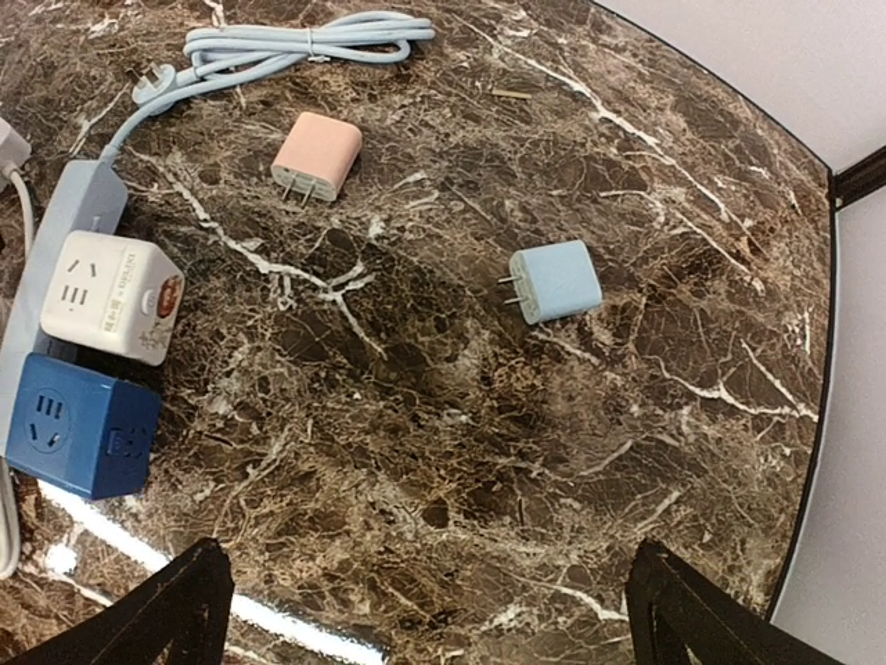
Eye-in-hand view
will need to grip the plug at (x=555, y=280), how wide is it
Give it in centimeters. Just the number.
4.9
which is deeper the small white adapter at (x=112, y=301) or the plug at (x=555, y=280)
plug
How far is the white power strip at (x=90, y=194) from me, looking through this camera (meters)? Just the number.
0.210
